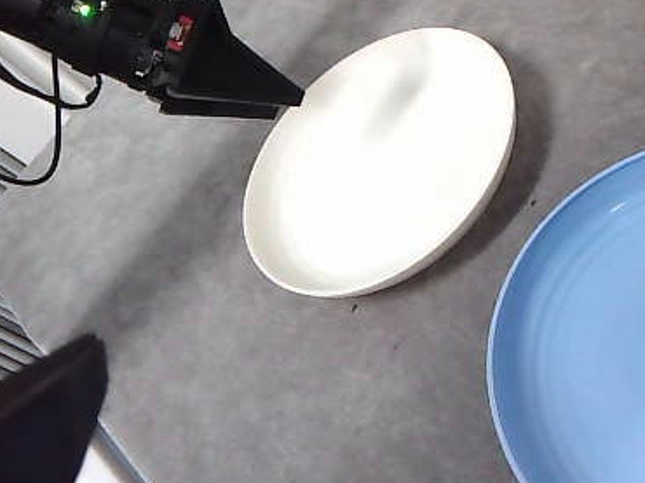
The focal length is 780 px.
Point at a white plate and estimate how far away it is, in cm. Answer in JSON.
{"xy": [373, 175], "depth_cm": 51.5}
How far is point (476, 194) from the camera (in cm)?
45.0
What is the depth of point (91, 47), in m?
0.43
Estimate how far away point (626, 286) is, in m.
0.37
